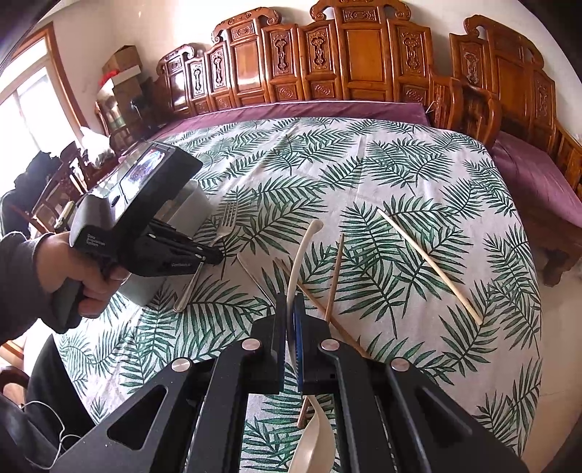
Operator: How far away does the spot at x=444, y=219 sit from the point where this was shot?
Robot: roughly 24.9 cm
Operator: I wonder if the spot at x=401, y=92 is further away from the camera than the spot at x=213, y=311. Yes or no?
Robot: yes
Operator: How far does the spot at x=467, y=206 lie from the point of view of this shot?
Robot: roughly 25.3 cm
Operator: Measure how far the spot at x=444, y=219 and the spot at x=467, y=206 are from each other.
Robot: roughly 5.9 cm
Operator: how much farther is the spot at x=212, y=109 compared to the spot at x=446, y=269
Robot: roughly 110.2 cm
